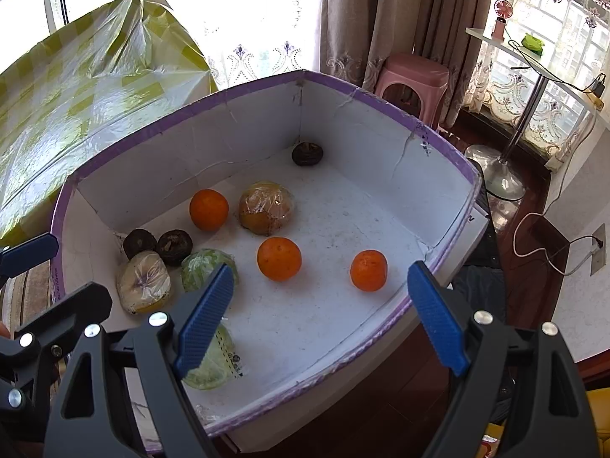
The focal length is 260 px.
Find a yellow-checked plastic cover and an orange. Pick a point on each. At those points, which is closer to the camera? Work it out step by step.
Yellow-checked plastic cover: pixel (120, 68), depth ≈ 31.6 cm
Orange: pixel (279, 256), depth ≈ 21.9 cm
Compare the depths: 21.9 < 31.6
Closer to the camera: orange
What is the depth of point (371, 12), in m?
0.796
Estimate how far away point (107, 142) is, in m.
0.196
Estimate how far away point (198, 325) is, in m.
0.075
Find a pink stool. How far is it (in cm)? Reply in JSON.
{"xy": [424, 75], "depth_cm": 91.4}
